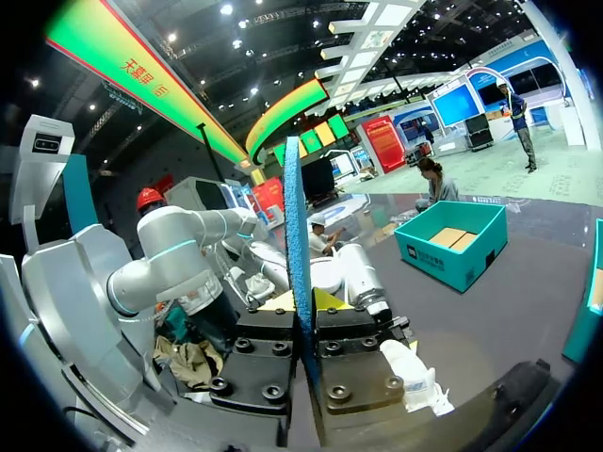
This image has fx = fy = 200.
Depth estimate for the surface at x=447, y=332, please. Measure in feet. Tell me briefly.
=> About 1 ft.
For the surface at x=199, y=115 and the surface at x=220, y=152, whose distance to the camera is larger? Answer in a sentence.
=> The farther one is the surface at x=220, y=152.
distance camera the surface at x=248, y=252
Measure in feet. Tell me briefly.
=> About 2 ft.
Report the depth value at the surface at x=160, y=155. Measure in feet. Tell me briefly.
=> 20 ft or so.
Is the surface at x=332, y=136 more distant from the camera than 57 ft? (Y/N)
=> N.
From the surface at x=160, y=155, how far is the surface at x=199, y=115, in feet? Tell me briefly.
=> About 8 ft, straight-line.
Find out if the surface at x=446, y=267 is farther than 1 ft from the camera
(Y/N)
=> Y.
